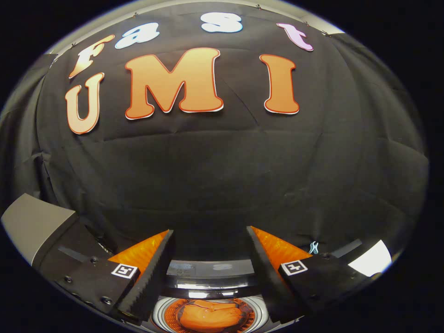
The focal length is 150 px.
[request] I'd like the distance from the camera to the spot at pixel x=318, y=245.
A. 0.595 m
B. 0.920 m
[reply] B. 0.920 m
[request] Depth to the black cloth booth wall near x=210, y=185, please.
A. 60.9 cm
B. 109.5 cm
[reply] A. 60.9 cm
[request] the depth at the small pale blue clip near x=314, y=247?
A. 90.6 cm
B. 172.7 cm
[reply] A. 90.6 cm
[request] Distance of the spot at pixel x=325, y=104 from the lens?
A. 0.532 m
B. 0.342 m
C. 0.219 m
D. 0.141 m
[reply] A. 0.532 m
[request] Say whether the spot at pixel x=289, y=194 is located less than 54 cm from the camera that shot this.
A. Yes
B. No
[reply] B. No
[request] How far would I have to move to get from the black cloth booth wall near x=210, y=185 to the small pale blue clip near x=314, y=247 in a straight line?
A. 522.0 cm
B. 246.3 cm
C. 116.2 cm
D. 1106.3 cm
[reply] C. 116.2 cm
